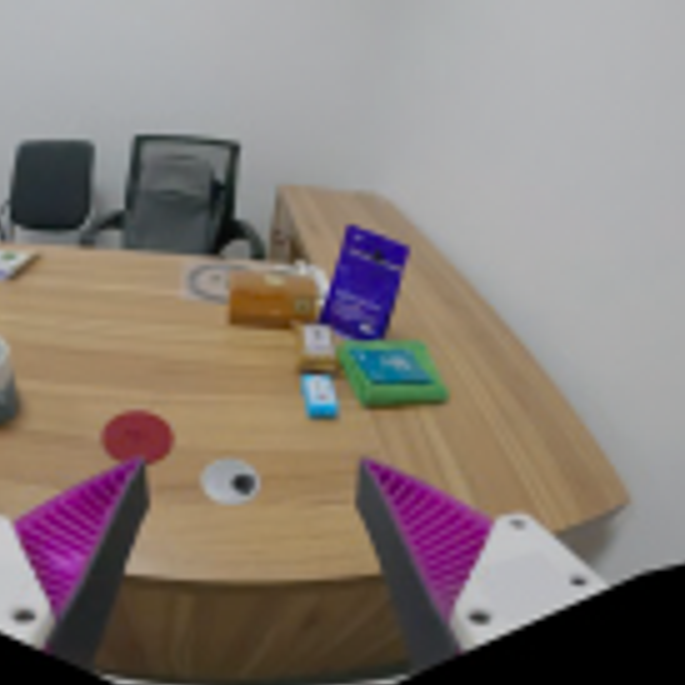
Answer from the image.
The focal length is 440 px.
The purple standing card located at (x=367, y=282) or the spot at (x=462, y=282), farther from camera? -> The spot at (x=462, y=282)
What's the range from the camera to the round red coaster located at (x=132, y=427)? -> 50.3 centimetres
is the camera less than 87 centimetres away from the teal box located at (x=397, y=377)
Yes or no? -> Yes
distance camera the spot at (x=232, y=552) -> 41.0 centimetres
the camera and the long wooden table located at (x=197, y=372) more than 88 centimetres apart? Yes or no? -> No
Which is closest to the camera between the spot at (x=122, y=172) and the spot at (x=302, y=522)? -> The spot at (x=302, y=522)
